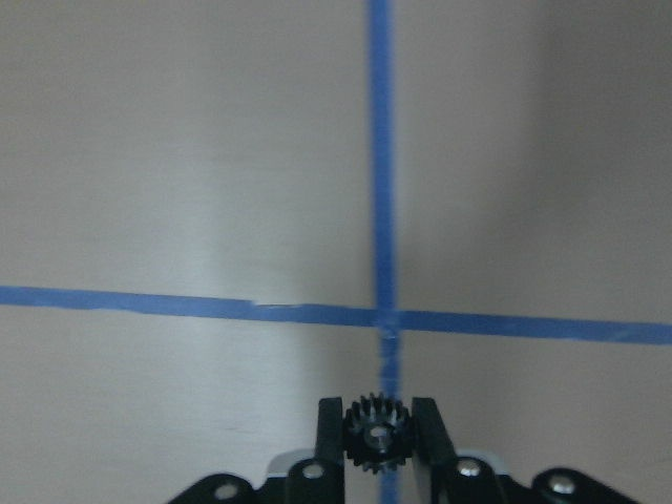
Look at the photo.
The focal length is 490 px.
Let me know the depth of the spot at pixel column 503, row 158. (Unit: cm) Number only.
20.8
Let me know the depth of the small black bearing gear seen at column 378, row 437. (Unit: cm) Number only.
13.3
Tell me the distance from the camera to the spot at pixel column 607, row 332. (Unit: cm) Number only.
22.0
